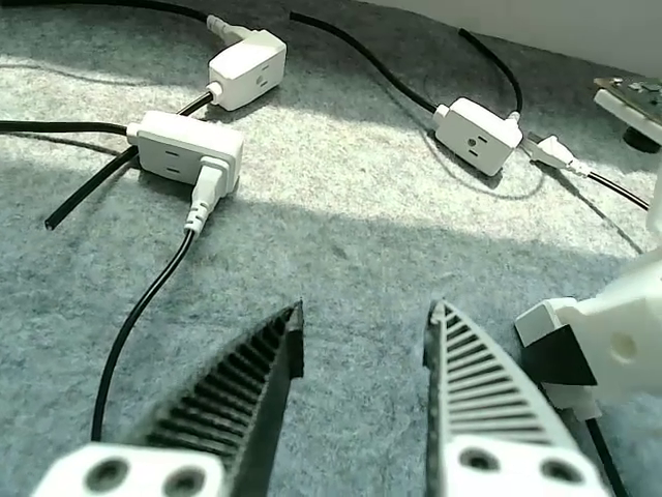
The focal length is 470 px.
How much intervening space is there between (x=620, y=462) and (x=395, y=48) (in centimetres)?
31.4

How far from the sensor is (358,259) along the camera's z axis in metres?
0.249

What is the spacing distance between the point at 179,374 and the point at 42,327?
0.057m

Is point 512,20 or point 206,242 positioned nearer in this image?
point 206,242

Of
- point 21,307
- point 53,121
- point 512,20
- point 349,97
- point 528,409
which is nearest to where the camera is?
point 528,409

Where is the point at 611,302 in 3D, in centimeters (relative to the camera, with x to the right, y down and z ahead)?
(11.0, 2.1, 18.3)

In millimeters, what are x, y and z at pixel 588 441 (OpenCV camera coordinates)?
(124, 92, 225)

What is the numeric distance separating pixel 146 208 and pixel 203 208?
34 mm

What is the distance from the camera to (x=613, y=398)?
19.2 centimetres

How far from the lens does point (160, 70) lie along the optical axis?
0.939 feet

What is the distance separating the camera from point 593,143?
0.375m

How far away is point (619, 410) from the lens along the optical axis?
0.791 ft

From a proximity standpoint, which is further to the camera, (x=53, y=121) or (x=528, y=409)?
(x=53, y=121)

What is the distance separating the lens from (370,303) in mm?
235

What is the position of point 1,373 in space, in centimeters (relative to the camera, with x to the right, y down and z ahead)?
(-12.3, 4.6, 17.4)

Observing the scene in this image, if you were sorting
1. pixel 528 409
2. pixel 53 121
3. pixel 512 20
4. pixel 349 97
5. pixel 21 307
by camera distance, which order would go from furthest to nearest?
pixel 512 20 → pixel 349 97 → pixel 53 121 → pixel 21 307 → pixel 528 409

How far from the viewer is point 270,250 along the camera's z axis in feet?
0.776

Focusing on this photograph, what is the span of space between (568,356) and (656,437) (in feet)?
0.289

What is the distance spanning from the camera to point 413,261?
0.848ft

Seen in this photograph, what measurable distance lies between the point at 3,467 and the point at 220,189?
13.9cm

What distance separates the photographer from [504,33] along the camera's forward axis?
1.399ft

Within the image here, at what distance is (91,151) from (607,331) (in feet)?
0.822

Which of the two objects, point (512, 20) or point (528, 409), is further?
point (512, 20)
